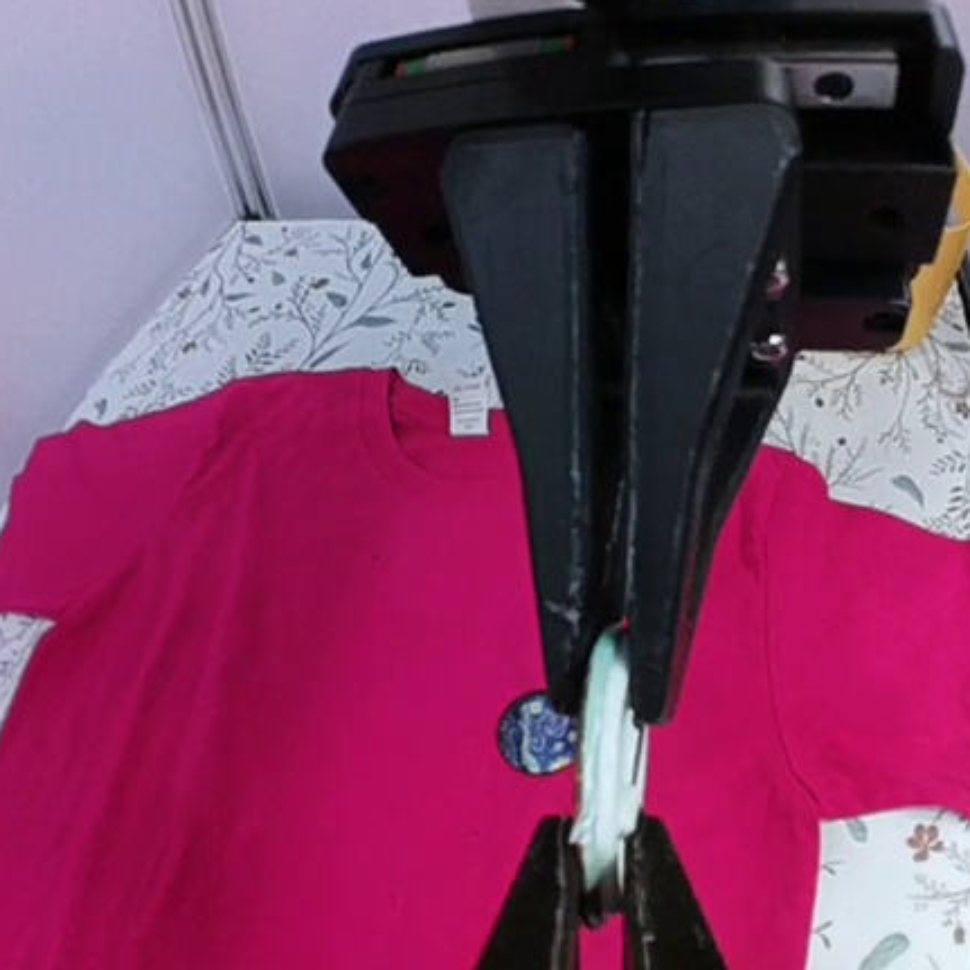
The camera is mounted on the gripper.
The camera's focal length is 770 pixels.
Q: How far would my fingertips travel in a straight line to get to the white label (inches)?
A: 16.8
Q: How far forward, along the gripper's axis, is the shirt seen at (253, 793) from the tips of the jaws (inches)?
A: 6.5
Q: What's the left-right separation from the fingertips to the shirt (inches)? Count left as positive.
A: 6.8
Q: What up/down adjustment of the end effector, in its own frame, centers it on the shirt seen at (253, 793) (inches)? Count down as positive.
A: 8.2
